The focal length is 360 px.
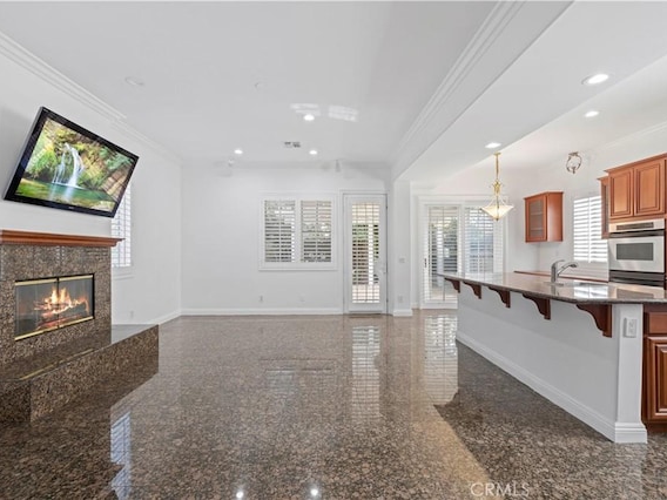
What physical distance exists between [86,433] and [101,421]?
17 centimetres

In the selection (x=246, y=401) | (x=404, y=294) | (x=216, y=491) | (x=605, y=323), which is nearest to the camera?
(x=216, y=491)

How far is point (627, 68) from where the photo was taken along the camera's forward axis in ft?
8.16

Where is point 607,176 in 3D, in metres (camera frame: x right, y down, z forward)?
(3.96, -1.06, 5.26)

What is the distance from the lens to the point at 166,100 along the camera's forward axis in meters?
4.03

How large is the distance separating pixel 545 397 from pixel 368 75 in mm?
3221

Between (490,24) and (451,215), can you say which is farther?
(451,215)

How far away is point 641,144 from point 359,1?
4.88 m

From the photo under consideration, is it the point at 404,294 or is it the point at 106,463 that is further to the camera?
the point at 404,294

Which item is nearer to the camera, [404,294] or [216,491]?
[216,491]

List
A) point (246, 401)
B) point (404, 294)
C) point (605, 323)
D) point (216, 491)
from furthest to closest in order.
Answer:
point (404, 294)
point (246, 401)
point (605, 323)
point (216, 491)

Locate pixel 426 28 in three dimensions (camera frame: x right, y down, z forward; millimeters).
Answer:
(691, -1639, 2693)

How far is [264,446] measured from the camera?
2272 mm

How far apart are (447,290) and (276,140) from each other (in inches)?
183

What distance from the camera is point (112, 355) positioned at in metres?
3.51

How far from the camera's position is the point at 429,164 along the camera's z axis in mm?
5355

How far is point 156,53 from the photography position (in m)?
3.06

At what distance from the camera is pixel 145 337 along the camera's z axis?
159 inches

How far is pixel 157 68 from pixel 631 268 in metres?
5.90

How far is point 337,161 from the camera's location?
6.55 metres

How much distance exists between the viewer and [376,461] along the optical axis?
6.90 feet

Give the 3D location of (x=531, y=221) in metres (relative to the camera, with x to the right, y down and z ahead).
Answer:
(3.93, -0.57, 7.23)

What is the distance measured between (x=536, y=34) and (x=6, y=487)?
3792mm
